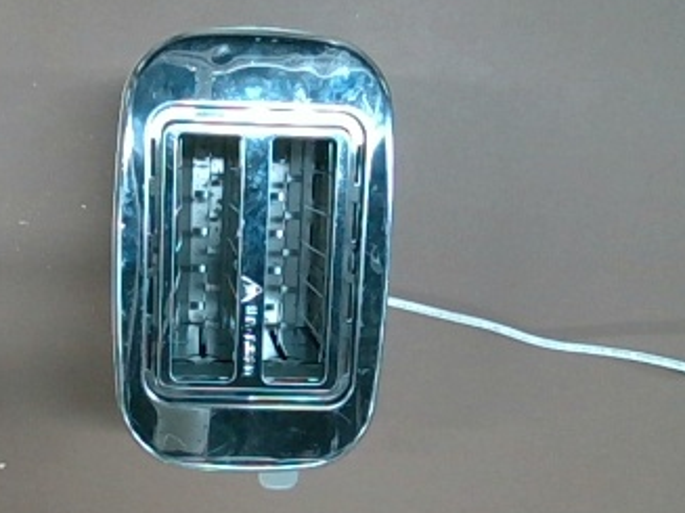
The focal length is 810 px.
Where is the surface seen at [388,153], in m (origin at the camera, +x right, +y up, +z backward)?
(0.024, 0.056, -0.455)

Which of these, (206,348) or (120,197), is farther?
(206,348)

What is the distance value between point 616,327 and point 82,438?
437 mm

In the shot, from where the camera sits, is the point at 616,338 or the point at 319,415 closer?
the point at 319,415

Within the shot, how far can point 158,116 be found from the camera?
428 millimetres

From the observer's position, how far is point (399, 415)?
66.3 cm

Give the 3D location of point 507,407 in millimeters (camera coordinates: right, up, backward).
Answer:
(131, -123, -678)

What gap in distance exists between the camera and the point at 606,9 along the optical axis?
2.141 ft

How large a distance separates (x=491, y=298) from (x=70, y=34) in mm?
383

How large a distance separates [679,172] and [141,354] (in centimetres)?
45.9

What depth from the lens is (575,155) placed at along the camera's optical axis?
0.66 m

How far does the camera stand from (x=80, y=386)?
614 mm

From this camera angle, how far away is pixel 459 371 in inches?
26.27

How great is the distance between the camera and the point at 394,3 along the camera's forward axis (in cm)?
62.3

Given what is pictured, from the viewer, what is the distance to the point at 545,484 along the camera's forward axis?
69.3 centimetres

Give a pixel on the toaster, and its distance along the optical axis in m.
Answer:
(254,275), 0.448 m

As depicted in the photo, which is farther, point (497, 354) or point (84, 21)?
point (497, 354)

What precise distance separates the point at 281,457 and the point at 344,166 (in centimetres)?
16.9
